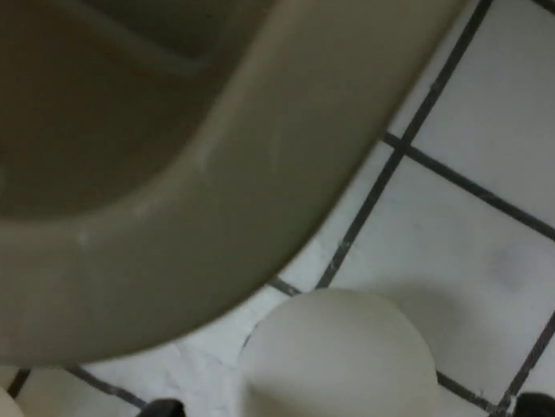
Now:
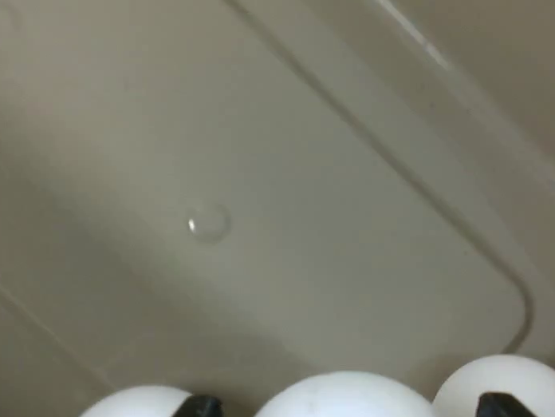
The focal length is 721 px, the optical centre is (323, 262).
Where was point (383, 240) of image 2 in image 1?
out of view
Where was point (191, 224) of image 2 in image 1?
out of view
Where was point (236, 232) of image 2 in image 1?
out of view
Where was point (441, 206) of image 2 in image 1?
out of view
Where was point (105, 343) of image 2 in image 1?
out of view
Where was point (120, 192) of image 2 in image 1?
out of view
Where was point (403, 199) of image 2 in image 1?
out of view
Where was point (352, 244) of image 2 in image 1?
out of view
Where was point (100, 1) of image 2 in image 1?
out of view
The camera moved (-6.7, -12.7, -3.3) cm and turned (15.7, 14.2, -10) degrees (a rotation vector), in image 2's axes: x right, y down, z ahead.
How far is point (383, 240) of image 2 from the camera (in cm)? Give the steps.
In image 1: out of view, so can't triangulate
Depth by eye ≈ 20.1 cm
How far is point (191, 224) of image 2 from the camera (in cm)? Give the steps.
In image 1: out of view, so can't triangulate
Depth by eye ≈ 18.9 cm
